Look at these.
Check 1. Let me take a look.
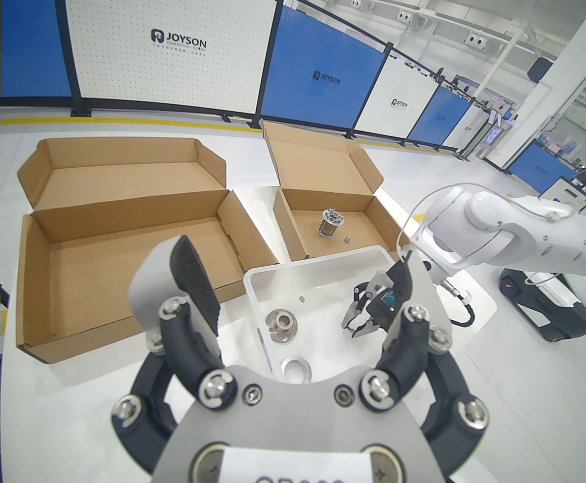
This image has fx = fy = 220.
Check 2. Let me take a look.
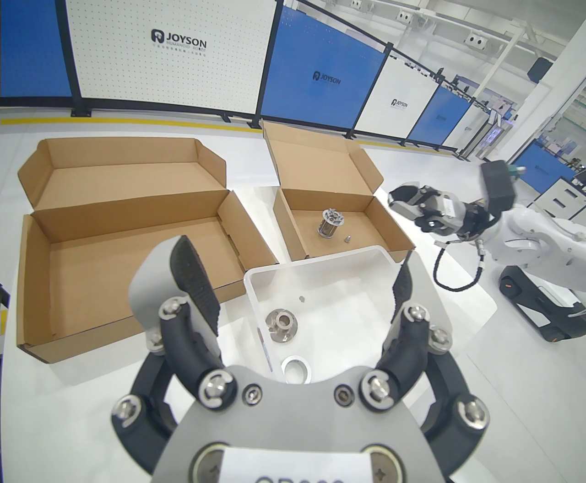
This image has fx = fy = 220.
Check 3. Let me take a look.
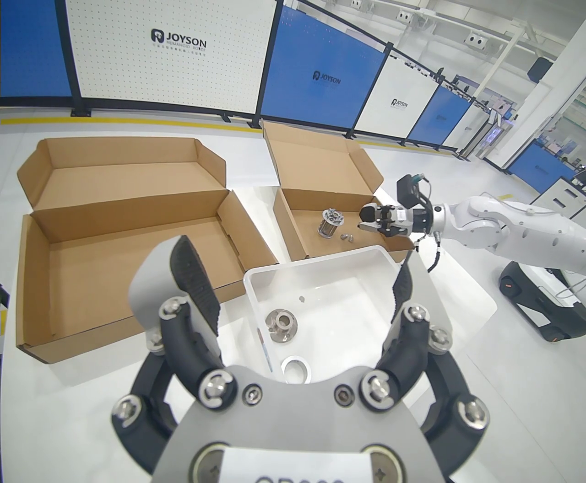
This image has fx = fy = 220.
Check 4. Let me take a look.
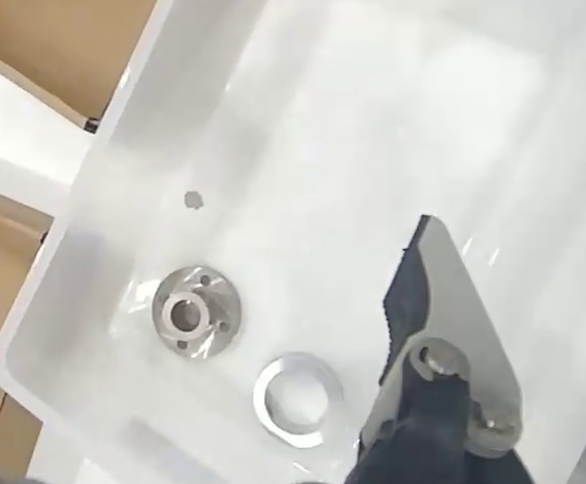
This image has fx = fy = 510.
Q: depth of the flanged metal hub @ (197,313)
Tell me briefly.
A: 32.0 cm or so.
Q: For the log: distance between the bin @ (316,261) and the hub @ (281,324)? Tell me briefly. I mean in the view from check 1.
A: Just about 12.5 cm.
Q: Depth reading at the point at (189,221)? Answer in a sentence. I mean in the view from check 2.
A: That's 47.1 cm.
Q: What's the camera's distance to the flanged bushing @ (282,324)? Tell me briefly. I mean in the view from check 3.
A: About 38.2 cm.
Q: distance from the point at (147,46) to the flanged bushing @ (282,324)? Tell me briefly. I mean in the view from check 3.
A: Around 207.3 cm.
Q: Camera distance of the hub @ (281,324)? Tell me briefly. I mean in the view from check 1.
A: 38.0 cm from the camera.
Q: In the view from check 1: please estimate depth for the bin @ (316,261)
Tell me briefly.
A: About 39.2 cm from the camera.
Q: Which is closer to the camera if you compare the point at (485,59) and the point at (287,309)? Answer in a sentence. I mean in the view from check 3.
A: The point at (287,309) is closer.
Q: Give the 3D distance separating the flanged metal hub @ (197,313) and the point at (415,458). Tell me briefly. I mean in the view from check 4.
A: Around 25.0 cm.
